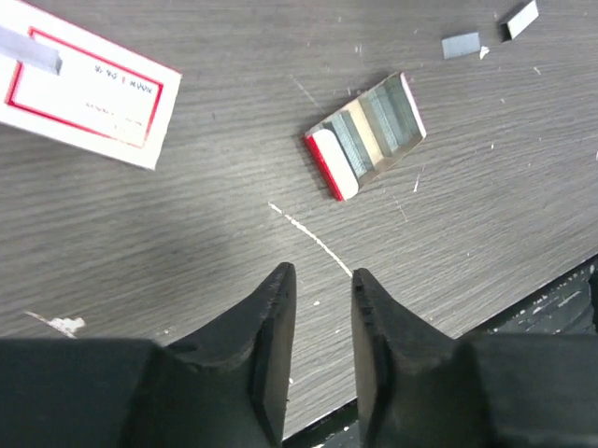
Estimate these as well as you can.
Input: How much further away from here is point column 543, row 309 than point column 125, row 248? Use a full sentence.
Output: With point column 125, row 248 set to zero depth, point column 543, row 309 sits at 6.5 inches.
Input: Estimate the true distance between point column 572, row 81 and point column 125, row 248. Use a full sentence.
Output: Point column 572, row 81 and point column 125, row 248 sit about 14.0 inches from each other.
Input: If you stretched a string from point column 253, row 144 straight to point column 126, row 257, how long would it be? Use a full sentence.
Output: A string stretched from point column 253, row 144 to point column 126, row 257 would measure 2.9 inches.
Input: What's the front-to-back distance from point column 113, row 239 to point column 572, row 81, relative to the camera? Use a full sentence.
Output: How much farther point column 572, row 81 is than point column 113, row 239 from the camera: 6.0 inches.
